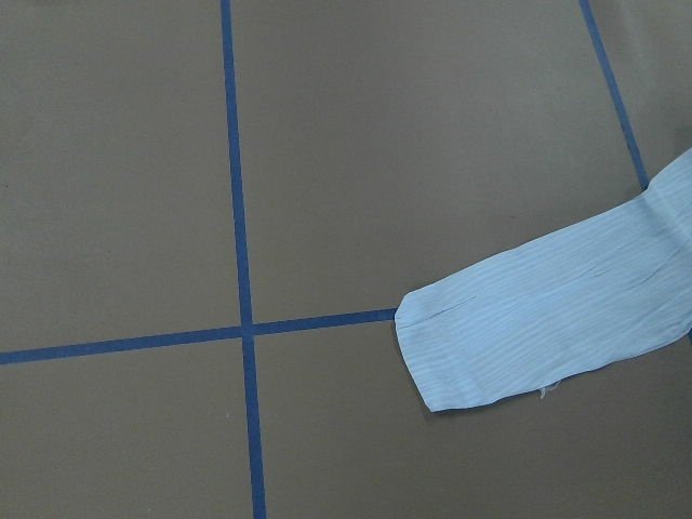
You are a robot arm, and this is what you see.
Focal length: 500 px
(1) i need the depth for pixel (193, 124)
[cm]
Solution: About 49.5 centimeters
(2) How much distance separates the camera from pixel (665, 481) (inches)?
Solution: About 16.6 inches
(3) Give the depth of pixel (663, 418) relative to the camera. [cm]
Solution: About 43.7 centimeters
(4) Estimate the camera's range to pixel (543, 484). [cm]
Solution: About 41.5 centimeters
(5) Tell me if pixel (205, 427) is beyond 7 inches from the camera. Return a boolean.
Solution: True
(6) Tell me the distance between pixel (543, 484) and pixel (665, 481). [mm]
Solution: About 106 millimeters
